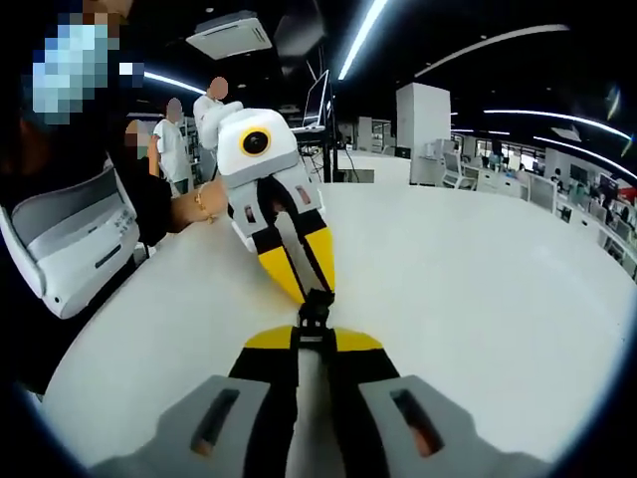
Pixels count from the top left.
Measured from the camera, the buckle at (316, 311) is 5.6 inches away.
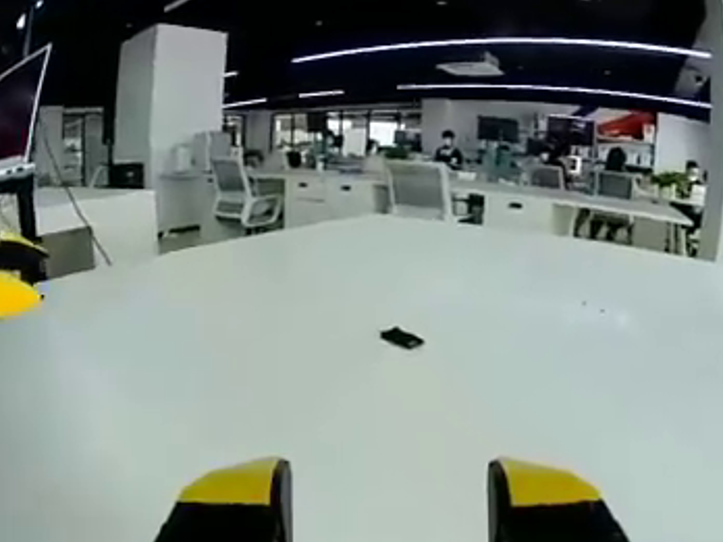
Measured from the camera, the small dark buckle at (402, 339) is 16.7 inches away.
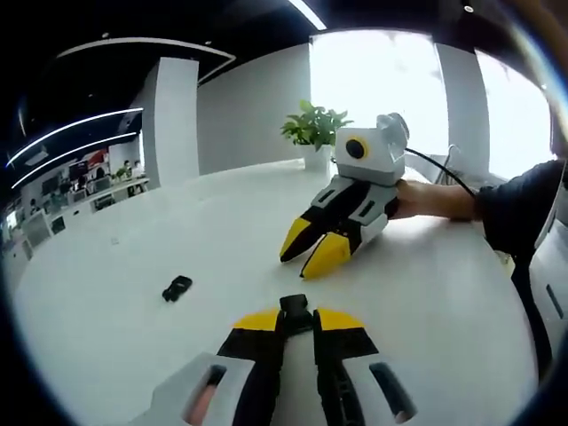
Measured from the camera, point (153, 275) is 6.3 inches away.
